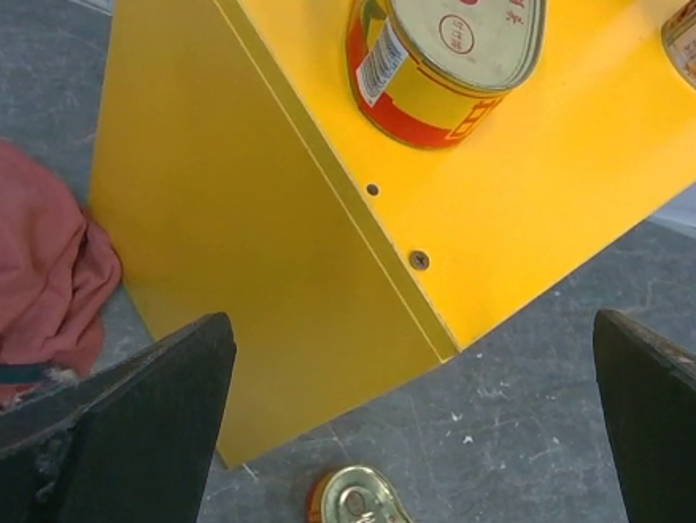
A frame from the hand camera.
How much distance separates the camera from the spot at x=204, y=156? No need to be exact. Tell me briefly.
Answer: About 318 millimeters from the camera.
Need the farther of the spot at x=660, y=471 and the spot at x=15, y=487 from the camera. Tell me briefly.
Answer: Farther: the spot at x=660, y=471
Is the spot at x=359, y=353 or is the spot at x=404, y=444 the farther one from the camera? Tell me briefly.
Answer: The spot at x=404, y=444 is further.
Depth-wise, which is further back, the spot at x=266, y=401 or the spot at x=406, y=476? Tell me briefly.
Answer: It's the spot at x=406, y=476.
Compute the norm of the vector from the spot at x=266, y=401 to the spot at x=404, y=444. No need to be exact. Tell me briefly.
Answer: Somewhere around 232 millimeters.
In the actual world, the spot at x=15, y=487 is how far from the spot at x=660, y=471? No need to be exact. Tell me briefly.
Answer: Looks like 96 millimeters.
